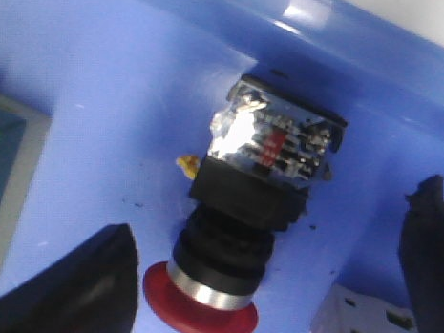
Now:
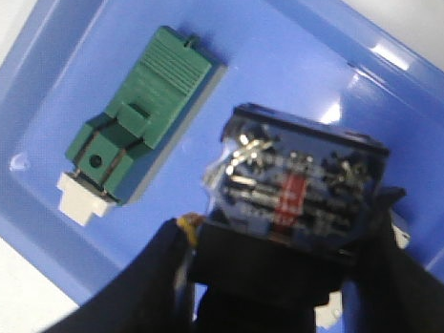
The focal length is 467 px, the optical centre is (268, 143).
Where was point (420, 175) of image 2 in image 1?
hidden
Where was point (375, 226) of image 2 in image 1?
on the gripper
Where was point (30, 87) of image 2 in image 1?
out of view
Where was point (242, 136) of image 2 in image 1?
moved
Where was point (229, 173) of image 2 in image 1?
moved
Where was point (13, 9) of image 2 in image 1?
out of view
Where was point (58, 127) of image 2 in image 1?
out of view
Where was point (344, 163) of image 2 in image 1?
moved
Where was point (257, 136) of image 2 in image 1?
moved
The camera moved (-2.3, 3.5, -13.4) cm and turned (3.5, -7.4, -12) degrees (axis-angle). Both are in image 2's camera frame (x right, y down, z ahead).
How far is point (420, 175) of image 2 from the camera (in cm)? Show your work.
Match in image 1: hidden, so can't triangulate
Depth by eye ≈ 29.4 cm
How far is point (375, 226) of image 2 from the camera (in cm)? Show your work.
Match in image 1: it moves with the camera, so can't triangulate
Depth by eye ≈ 10.7 cm
